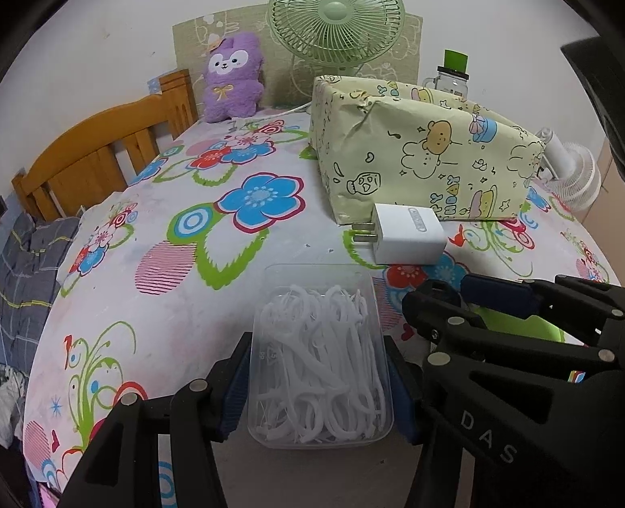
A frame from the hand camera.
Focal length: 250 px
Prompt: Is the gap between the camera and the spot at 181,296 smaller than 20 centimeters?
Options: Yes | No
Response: Yes

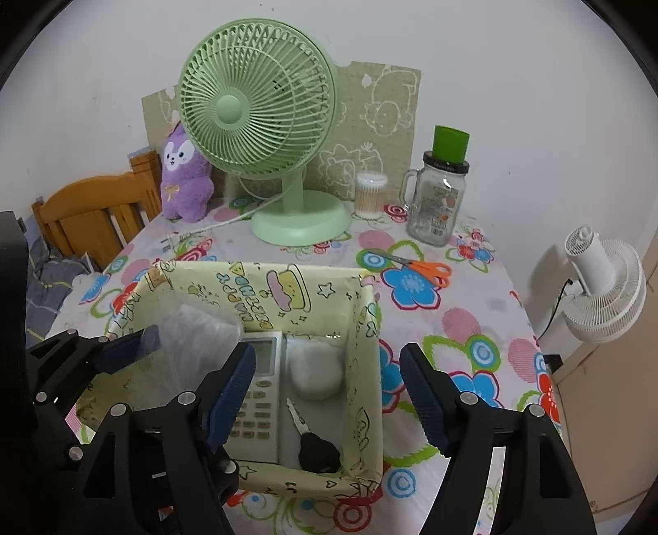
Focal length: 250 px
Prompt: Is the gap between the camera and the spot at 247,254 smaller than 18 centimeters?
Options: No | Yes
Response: No

